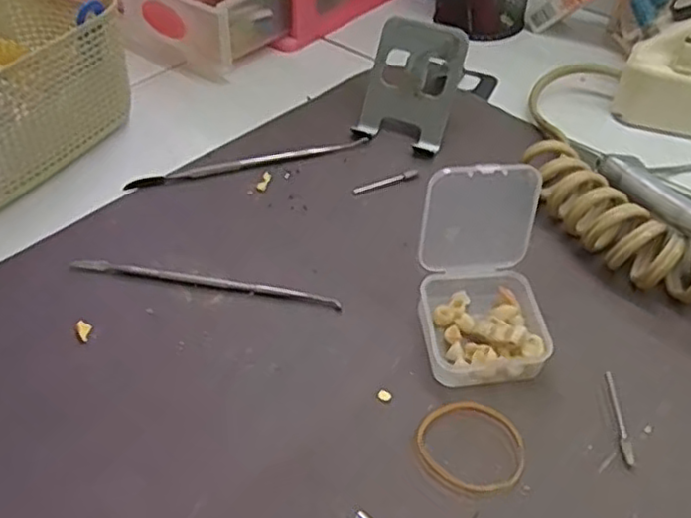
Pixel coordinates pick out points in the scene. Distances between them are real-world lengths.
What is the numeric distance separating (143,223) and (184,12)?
0.205 metres

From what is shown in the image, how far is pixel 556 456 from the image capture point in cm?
28.3

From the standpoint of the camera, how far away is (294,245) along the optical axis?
37.4cm

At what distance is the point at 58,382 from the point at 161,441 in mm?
62

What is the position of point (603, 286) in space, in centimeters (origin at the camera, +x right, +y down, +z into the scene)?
(13.5, 1.4, 35.1)

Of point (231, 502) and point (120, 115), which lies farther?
point (120, 115)

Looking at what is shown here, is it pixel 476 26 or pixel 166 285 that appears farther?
pixel 476 26

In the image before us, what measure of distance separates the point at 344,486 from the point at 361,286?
115 millimetres

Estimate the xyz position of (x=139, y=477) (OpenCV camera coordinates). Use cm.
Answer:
(-8.8, 9.3, 28.4)

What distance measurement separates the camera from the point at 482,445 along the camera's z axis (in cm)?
28.6

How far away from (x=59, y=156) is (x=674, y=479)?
381 mm

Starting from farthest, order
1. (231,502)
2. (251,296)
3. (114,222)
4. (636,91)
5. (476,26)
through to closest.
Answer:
(476,26) > (636,91) > (114,222) > (251,296) > (231,502)

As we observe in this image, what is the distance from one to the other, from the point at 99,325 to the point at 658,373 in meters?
0.272

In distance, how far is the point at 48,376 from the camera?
31.8 cm

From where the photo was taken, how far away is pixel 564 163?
375 millimetres

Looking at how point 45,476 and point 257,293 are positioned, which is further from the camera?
point 257,293

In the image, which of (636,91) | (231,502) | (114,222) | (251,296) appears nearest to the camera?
(231,502)

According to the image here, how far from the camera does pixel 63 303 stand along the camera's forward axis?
0.345 metres

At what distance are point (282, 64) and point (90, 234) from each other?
0.727 feet

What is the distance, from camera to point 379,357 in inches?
12.57

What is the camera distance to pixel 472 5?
548 millimetres

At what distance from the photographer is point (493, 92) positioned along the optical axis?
499 mm

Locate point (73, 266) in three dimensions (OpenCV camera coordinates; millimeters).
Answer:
(-147, 4, 360)
